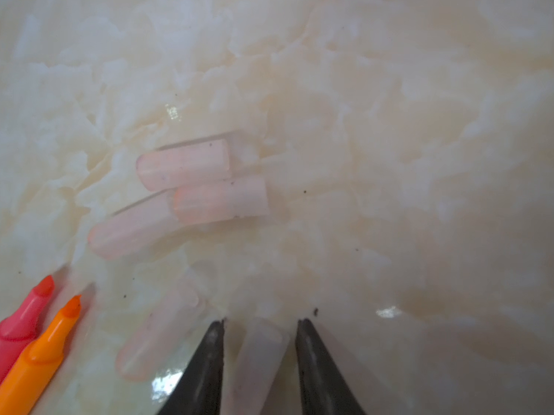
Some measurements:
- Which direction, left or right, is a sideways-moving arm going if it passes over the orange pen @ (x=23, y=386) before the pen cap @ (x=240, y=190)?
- right
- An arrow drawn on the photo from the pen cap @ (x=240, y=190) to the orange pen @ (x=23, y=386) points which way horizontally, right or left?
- left
